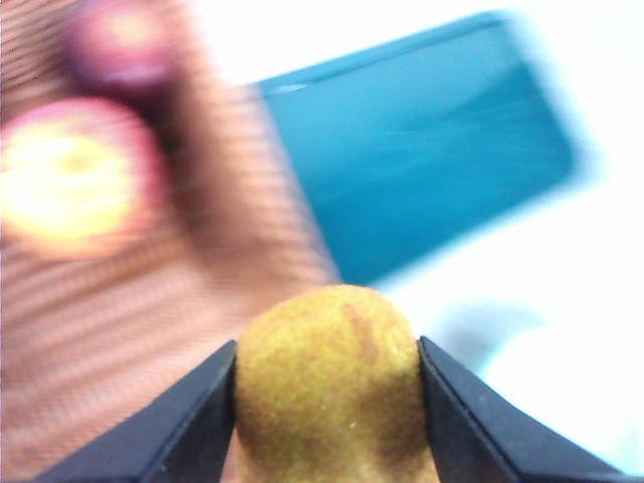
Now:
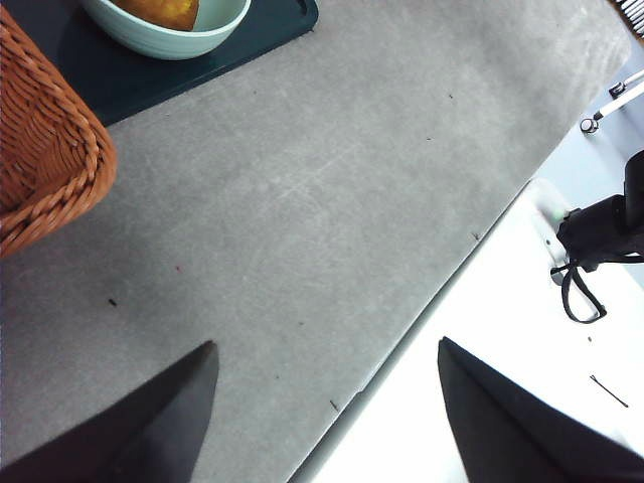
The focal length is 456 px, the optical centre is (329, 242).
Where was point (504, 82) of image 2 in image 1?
out of view
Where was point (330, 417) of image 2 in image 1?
out of view
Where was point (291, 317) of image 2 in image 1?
out of view
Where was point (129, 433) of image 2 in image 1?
on the gripper
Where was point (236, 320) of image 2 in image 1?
out of view
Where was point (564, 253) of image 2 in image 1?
out of view
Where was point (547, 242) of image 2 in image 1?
out of view
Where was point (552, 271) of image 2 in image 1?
out of view
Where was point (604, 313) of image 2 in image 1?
out of view
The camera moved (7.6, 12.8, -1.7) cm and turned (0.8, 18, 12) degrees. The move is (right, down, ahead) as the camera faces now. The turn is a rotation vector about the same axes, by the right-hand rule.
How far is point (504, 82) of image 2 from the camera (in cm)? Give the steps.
In image 1: out of view, so can't triangulate
Depth ≈ 55.2 cm
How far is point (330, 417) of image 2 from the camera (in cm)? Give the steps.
In image 1: out of view, so can't triangulate
Depth ≈ 31.1 cm
